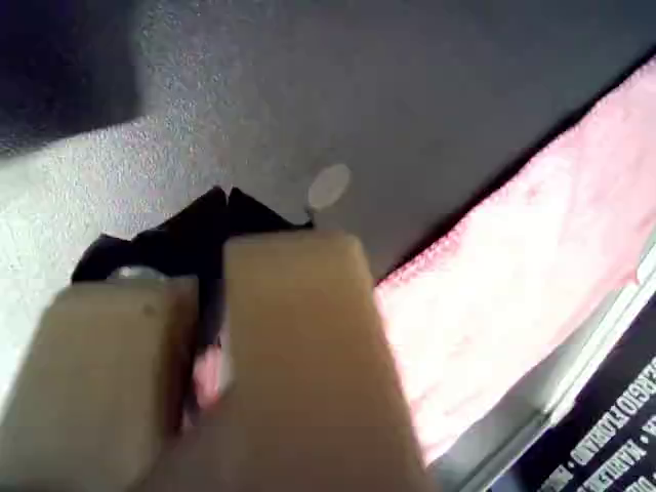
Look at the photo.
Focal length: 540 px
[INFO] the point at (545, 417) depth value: 760 mm
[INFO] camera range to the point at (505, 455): 729 mm
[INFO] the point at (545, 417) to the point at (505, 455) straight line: 86 mm
